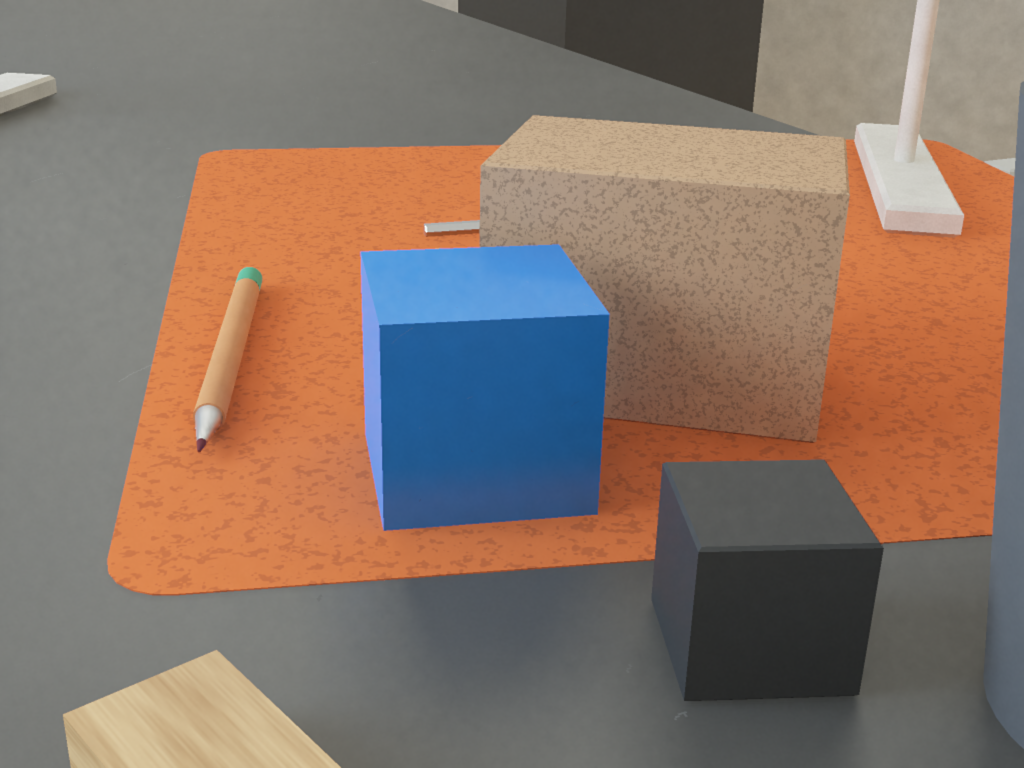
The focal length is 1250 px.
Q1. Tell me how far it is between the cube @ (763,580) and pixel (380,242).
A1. roughly 11.4 inches

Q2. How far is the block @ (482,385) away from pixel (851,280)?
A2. roughly 8.8 inches

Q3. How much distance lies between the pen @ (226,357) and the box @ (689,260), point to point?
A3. roughly 5.2 inches

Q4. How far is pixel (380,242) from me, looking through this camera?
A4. roughly 18.9 inches

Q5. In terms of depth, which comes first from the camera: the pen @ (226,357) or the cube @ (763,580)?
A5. the cube

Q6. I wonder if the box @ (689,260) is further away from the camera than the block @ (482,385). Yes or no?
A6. yes

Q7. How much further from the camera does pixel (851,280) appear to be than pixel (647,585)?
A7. roughly 7.3 inches

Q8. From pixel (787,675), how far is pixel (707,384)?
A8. roughly 4.4 inches

